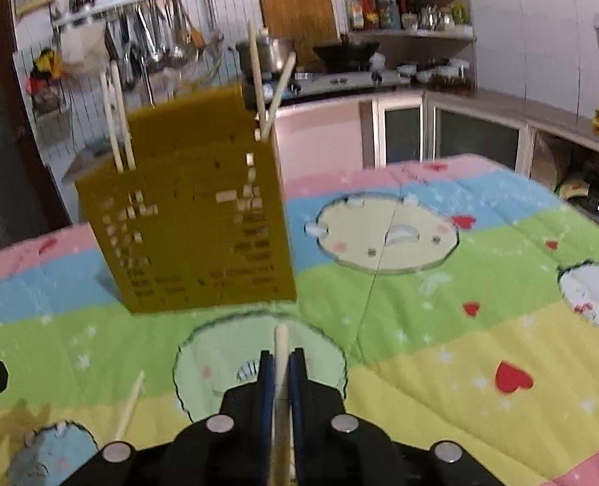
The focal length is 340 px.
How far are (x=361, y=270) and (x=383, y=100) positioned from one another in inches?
49.98

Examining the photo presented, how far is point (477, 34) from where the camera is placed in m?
1.472

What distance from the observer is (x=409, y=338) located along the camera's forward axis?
0.212 m

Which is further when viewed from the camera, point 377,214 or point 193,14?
point 193,14

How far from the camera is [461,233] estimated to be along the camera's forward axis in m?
0.304

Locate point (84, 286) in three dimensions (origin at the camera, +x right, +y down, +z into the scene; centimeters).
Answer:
(-23.1, 4.3, 30.6)

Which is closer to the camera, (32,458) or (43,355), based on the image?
(32,458)

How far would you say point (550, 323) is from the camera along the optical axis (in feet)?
0.628

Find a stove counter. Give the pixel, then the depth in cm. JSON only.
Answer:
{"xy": [388, 78], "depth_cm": 137.6}

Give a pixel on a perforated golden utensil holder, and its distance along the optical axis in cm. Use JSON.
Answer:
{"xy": [192, 235], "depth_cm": 23.6}

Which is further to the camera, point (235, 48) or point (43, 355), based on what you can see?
point (235, 48)

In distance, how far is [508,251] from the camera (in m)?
0.269

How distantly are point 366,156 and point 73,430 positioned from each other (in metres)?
1.474

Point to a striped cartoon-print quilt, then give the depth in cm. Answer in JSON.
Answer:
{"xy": [497, 295], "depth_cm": 22.6}

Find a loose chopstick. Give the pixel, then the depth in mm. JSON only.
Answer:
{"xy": [130, 404], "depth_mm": 185}

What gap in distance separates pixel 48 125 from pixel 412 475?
1706 mm

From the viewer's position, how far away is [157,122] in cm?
26.1

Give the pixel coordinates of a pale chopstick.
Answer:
(280,404)

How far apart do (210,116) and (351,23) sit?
1.867 metres

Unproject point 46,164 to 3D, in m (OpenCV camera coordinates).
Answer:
(-1.171, -0.400, 1.218)

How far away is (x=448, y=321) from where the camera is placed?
217mm

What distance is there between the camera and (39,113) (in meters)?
0.985
